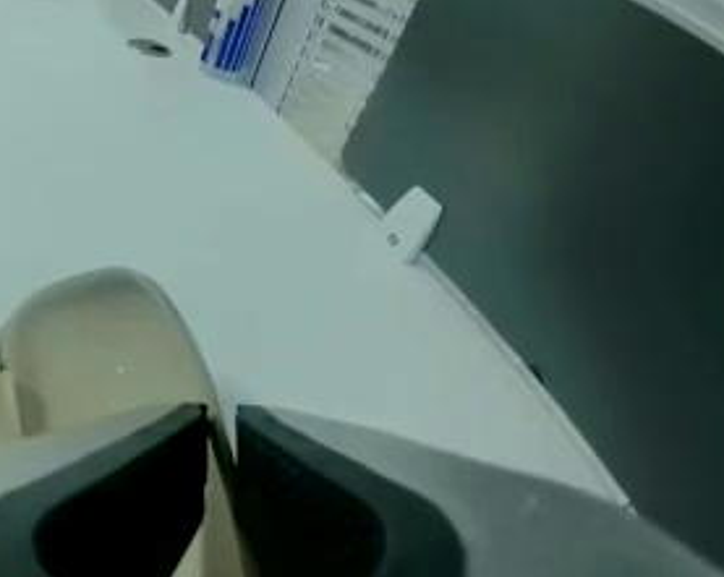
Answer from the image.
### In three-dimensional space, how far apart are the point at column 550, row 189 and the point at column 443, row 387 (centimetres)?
Approx. 14.9cm.

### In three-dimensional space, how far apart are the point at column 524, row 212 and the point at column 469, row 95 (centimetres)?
Approx. 9.6cm.

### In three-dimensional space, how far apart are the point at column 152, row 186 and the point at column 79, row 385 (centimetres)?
Approx. 18.7cm.

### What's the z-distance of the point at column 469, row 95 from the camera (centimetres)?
Approx. 29.0cm.

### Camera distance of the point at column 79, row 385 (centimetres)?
Approx. 11.6cm.

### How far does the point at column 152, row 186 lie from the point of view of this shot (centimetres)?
Approx. 25.4cm.

